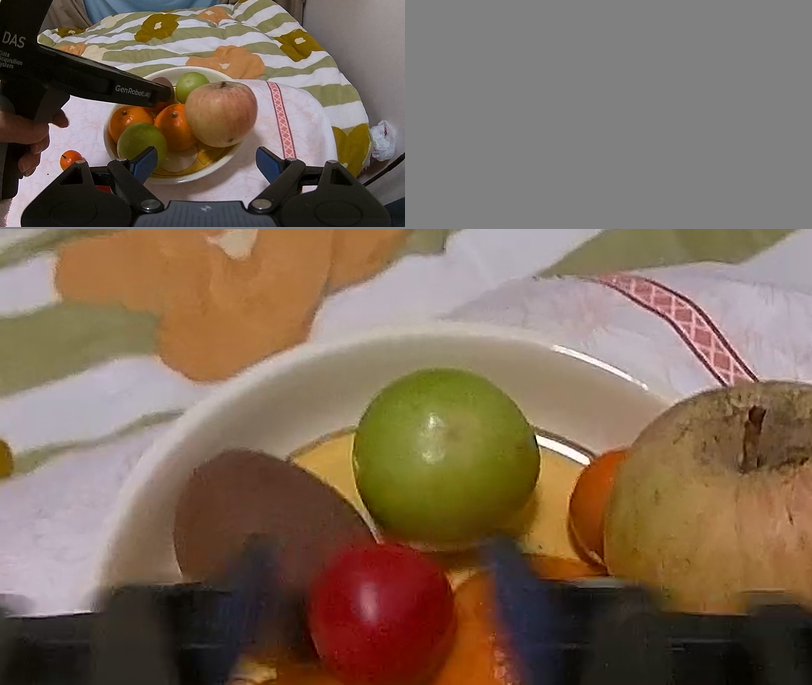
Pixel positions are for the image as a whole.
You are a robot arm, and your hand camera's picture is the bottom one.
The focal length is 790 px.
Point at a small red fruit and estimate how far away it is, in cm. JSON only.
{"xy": [381, 612], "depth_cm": 15.8}
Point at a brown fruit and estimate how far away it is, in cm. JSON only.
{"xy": [258, 512], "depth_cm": 20.2}
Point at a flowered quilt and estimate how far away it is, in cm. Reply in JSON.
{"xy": [205, 232], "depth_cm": 59.7}
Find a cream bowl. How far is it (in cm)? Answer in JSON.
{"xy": [226, 411], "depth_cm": 23.0}
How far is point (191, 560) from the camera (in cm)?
20.3
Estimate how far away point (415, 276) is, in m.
0.58
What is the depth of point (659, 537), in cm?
15.4
